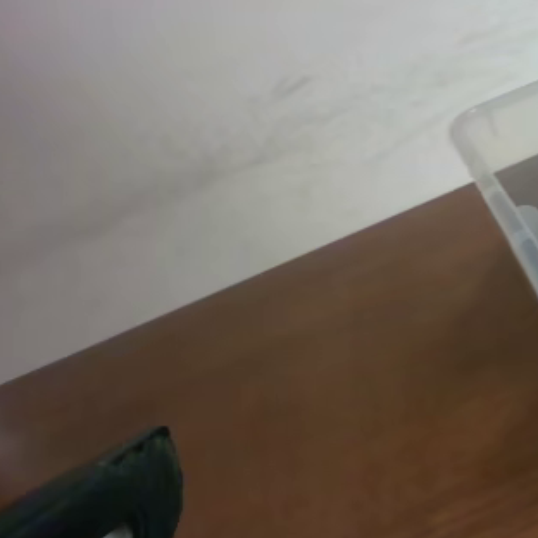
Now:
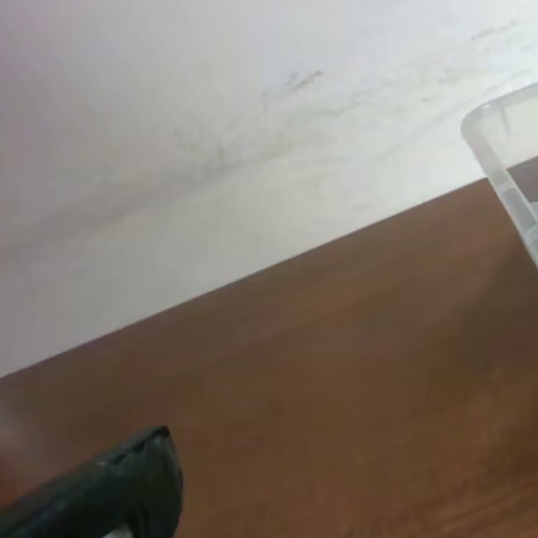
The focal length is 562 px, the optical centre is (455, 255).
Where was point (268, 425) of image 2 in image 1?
[260, 432]
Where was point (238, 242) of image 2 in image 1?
[229, 249]
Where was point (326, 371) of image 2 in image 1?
[319, 377]
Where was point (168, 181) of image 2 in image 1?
[157, 189]
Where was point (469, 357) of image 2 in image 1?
[461, 361]
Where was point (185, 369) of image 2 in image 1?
[177, 378]
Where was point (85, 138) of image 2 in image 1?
[73, 147]
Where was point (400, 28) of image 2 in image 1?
[388, 33]
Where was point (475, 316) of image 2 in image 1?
[466, 319]
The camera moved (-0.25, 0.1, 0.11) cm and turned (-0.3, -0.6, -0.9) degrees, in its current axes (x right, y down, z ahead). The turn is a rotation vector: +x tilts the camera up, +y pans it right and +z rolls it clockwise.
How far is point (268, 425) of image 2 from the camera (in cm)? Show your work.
Same point in image 1: (260, 432)
Lens distortion: small
Corrected for the turn = (260, 432) rotated by (0.3, 0.6, 0.9) degrees = (264, 425)
Parallax in x = 264 - 268 = -4 px, too small to triangulate
Depth ~ 39.7 cm
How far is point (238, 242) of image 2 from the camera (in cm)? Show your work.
Same point in image 1: (229, 249)
Lens distortion: small
Corrected for the turn = (229, 249) rotated by (0.3, 0.6, 0.9) degrees = (236, 243)
Parallax in x = 236 - 238 = -2 px, too small to triangulate
Depth ~ 61.5 cm
